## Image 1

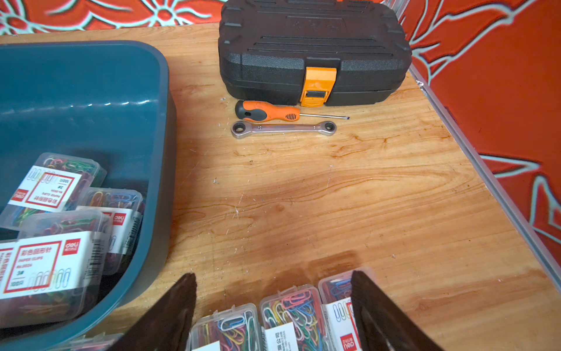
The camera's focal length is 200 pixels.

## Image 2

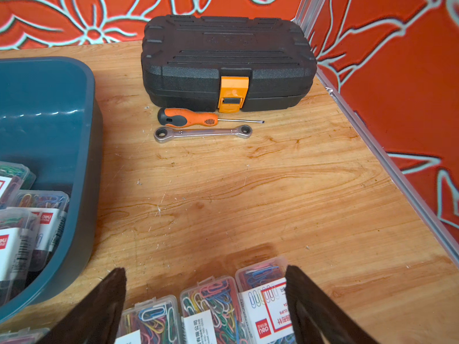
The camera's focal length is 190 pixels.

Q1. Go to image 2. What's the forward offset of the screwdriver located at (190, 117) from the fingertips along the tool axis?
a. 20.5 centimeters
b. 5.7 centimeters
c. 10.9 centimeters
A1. a

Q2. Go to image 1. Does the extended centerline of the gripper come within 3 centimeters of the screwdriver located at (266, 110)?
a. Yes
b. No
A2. b

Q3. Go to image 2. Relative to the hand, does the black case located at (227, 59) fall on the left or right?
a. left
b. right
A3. b

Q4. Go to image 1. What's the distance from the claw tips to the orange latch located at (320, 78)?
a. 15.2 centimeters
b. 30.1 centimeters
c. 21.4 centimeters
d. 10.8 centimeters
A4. c

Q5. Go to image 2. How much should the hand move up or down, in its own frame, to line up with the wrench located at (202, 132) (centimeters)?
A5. up 0.7 centimeters

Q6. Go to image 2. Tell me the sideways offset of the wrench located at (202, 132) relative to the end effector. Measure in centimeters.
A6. left 0.8 centimeters

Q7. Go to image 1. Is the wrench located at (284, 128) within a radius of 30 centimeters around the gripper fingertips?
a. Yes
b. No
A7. a

